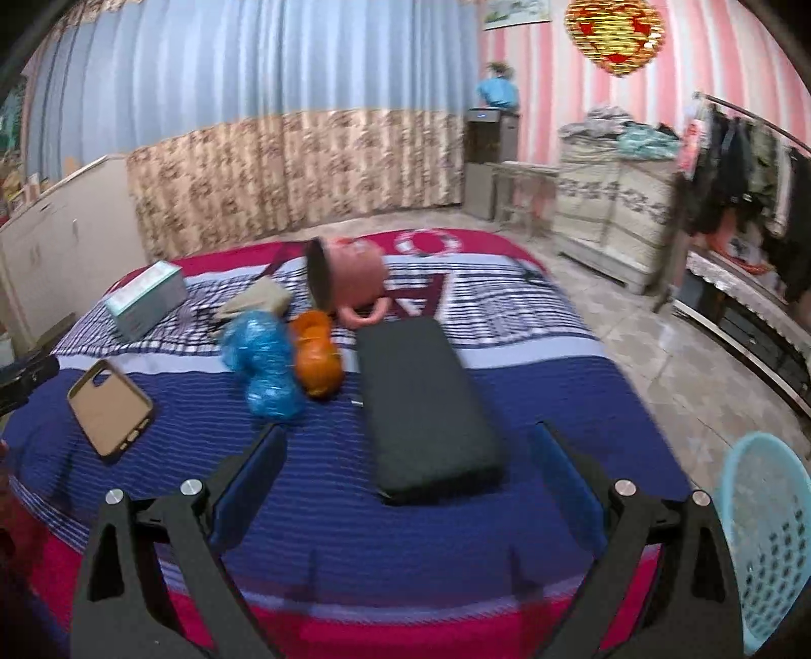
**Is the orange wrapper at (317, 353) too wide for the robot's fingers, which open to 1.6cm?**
yes

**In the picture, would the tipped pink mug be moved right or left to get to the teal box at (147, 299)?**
left

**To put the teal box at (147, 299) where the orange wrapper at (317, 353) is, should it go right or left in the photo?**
right

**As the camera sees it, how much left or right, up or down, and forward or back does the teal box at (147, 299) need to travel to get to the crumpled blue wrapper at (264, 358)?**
20.7cm to the right, 5.8cm down and 6.7cm back

